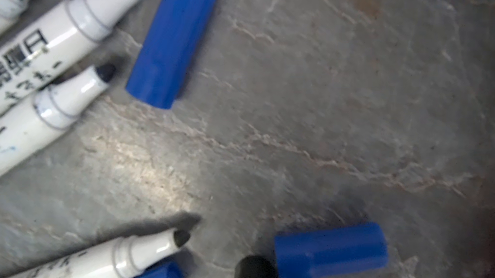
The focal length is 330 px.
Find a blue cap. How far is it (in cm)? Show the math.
Position in the image: (163, 62)
Edge pixels: (149, 31), (195, 50)
Apparent size = √((195 - 149)² + (50 - 31)²) = 50 px
Actual size ≈ 1.3 cm
Distance = focal length · actual size / apparent size = 330 · 1.3 / 50 = 8.6 cm
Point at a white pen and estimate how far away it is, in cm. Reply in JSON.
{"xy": [104, 267], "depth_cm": 10.2}
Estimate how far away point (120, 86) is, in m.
0.103
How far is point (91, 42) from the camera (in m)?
0.091
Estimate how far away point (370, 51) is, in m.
0.099
